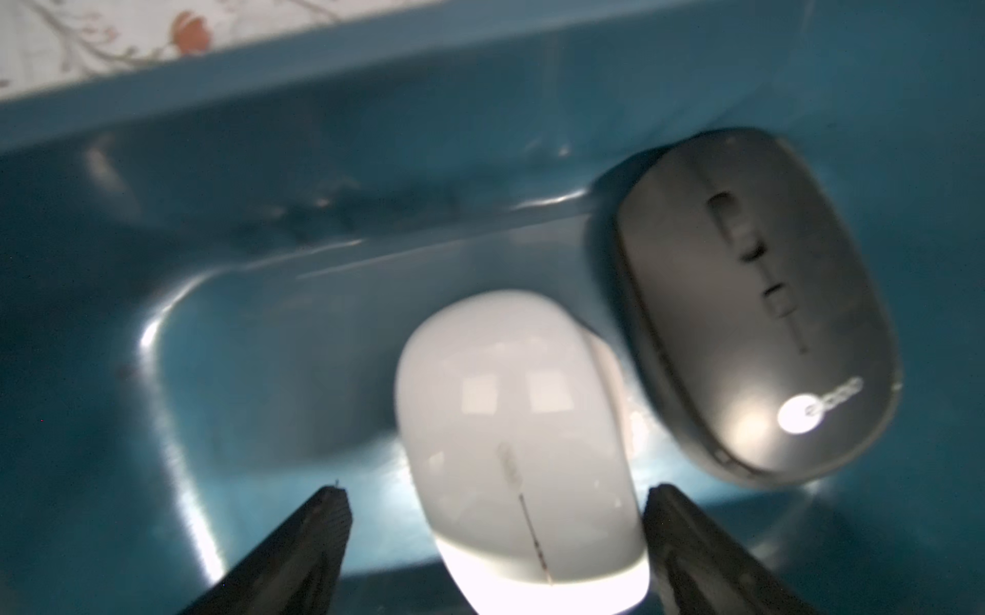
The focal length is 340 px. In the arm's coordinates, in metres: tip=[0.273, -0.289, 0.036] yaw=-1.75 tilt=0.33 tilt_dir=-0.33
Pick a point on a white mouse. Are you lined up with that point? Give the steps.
White mouse: at (512, 442)
Going straight down, the gripper lands at: (491, 501)
Gap right in the image ≈ 0.005 m
Gap up in the image ≈ 0.022 m
Image right, in the arm's axes = (cos(yaw), sin(yaw)) = (cos(-1.75), sin(-1.75)) = (-0.178, -0.984)
Image up, in the arm's axes = (-sin(yaw), cos(yaw)) = (0.984, -0.178)
Move = gap right * image right + gap up * image up = 0.005 * (-0.178, -0.984) + 0.022 * (0.984, -0.178) = (0.021, -0.009) m
Goal = tip + move = (0.273, -0.289) + (0.021, -0.009) = (0.294, -0.298) m
Length of the move = sqrt(0.021^2 + (-0.009)^2) = 0.023 m
Lined up (within 0.02 m)? 0.023 >= 0.02, so no
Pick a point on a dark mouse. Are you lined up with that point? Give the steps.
Dark mouse: at (757, 319)
Going straight down, the gripper lands at: (491, 501)
Gap right in the image ≈ 0.067 m
Gap up in the image ≈ 0.048 m
Image right, in the arm's axes = (cos(yaw), sin(yaw)) = (cos(-1.75), sin(-1.75)) = (-0.178, -0.984)
Image up, in the arm's axes = (-sin(yaw), cos(yaw)) = (0.984, -0.178)
Move = gap right * image right + gap up * image up = 0.067 * (-0.178, -0.984) + 0.048 * (0.984, -0.178) = (0.035, -0.074) m
Goal = tip + move = (0.273, -0.289) + (0.035, -0.074) = (0.308, -0.363) m
Length of the move = sqrt(0.035^2 + (-0.074)^2) = 0.082 m
Lined up (within 0.02 m)? 0.082 >= 0.02, so no
